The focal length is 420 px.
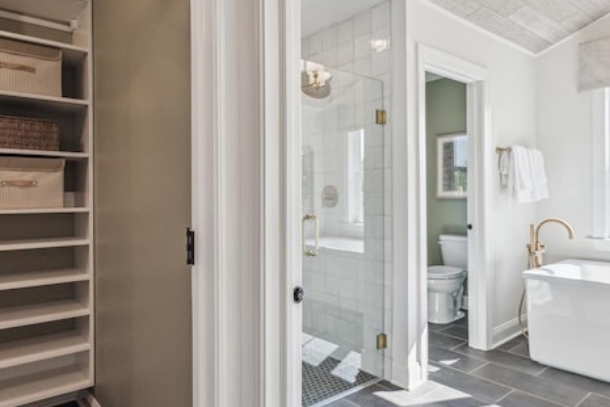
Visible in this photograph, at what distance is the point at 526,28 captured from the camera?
3.34 metres

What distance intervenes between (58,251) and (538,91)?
3980mm

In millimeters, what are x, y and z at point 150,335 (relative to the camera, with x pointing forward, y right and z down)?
(1502, -565, 479)

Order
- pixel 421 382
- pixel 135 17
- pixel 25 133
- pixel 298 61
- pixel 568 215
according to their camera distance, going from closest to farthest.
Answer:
pixel 298 61 → pixel 135 17 → pixel 25 133 → pixel 421 382 → pixel 568 215

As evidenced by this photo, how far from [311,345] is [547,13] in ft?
9.81

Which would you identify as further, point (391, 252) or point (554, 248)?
point (554, 248)

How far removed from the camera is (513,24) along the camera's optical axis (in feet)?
10.6

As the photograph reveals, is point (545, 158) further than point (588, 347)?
Yes

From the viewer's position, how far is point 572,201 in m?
3.62

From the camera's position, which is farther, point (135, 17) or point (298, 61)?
point (135, 17)

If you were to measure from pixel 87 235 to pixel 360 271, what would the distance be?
65.1 inches

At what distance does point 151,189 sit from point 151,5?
659mm

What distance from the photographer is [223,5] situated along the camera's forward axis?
41.6 inches

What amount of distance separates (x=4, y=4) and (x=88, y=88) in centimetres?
64

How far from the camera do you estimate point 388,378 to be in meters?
2.68

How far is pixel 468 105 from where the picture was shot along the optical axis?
128 inches

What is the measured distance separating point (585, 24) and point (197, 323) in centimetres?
390

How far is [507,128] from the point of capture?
11.4 ft

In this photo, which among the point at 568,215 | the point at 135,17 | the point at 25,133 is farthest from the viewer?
the point at 568,215

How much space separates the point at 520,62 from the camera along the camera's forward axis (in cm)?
361

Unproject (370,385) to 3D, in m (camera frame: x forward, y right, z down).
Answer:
(2.63, 0.40, 1.13)

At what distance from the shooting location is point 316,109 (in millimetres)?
2660

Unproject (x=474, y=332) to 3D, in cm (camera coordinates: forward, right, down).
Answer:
(329, 130, 99)
